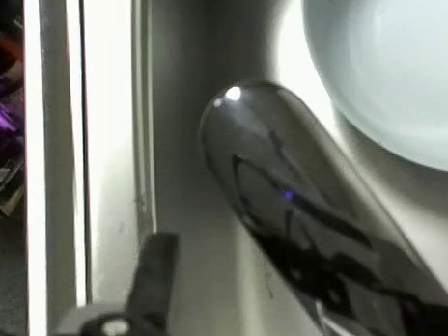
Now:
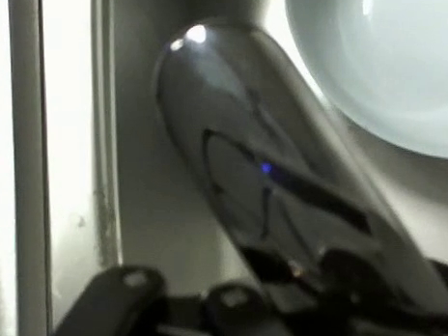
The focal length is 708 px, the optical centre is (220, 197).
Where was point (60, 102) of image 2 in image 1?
[100, 114]
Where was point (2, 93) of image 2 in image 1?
[38, 104]
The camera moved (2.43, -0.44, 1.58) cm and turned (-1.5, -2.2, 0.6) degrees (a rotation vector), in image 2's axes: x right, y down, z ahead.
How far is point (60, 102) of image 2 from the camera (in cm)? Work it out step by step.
Same point in image 1: (100, 114)
Lens distortion: small
Without the rotation = (100, 114) rotated by (1.5, 2.2, -0.6) degrees = (126, 97)
Parallax in x = 126 - 60 = 66 px
Pixels from centre = 126 - 220 = -94 px
Depth = (focal length × move right - pixels from centre × move ahead) / parallax = (708 × 2.43 - (-94) × 1.58) / 66 = (1720.44 - (-148.52)) / 66 = 1868.96 / 66 = 28.3 cm
